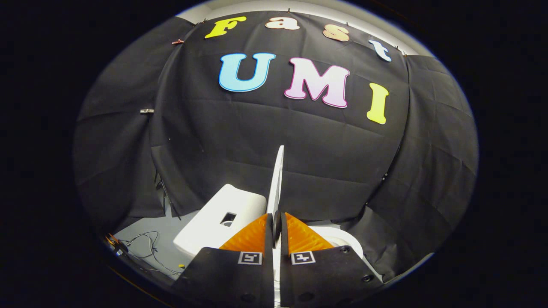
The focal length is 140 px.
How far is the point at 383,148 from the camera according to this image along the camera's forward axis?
2.489ft

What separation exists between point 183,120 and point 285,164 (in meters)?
0.82

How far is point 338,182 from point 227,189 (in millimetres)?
726

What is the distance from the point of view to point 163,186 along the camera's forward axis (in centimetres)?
84.1

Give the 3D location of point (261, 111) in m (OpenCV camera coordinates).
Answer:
(-0.093, -0.294, 0.758)

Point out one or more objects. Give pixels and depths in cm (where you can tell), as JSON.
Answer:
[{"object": "white toilet seat", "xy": [342, 241], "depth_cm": 49.3}, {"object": "white toilet tank", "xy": [222, 218], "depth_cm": 38.9}, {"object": "toilet lid", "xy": [277, 179]}]

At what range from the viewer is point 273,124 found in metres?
0.78

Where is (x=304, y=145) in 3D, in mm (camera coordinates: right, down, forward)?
(159, -71, 811)

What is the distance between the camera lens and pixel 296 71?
25.89 inches

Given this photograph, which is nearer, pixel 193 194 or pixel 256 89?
pixel 256 89

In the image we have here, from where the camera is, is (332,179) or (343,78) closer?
(343,78)

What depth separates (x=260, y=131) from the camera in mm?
800

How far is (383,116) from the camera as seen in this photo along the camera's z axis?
2.244 ft

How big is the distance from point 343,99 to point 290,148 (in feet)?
1.57

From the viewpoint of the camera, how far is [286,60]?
63.6 cm

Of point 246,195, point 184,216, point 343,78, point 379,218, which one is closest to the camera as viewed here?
point 246,195

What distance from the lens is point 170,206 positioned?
889 millimetres

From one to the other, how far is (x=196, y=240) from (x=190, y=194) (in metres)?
1.03
